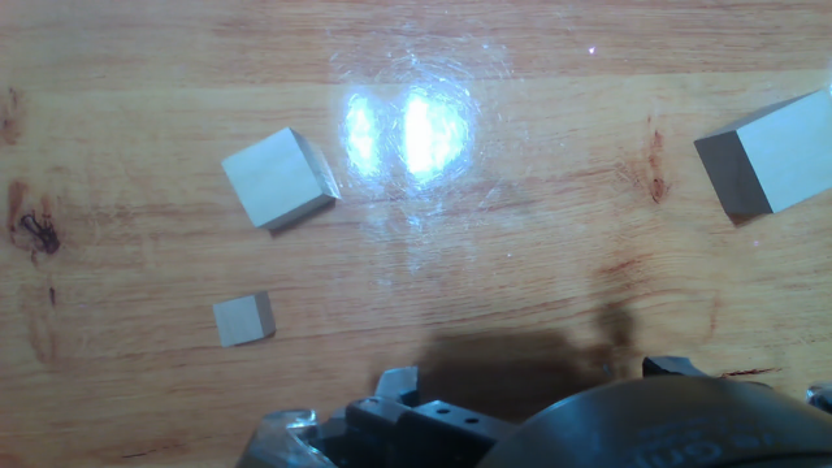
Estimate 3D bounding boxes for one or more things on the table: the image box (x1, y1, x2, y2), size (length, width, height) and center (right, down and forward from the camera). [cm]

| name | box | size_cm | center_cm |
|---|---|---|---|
| white cube block | [213, 291, 276, 347] | [3.3, 3.0, 3.1] | [-11.8, 5.8, 41.4] |

